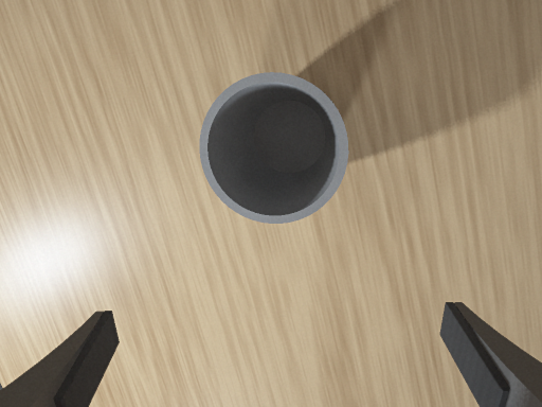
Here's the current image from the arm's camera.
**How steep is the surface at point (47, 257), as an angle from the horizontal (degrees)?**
0

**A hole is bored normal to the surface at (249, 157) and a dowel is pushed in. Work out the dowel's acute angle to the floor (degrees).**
14

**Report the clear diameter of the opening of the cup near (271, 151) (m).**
0.06

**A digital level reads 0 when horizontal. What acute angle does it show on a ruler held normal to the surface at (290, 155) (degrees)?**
90

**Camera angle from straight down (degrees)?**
18

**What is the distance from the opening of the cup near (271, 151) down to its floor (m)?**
0.06

